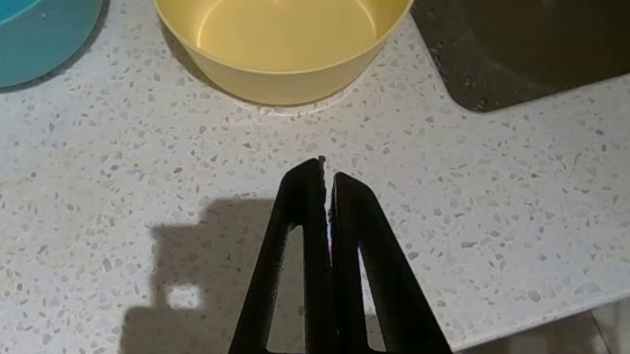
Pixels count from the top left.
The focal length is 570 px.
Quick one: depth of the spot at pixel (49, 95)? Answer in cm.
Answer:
about 29.1 cm
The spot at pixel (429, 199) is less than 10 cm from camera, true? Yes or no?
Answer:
no
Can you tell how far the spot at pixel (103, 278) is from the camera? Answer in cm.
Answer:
about 25.3 cm
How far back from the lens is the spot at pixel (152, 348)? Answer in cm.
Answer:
about 24.1 cm
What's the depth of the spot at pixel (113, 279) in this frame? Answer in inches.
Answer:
about 10.0 in
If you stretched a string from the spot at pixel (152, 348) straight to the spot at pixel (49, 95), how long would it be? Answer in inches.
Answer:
about 5.7 in
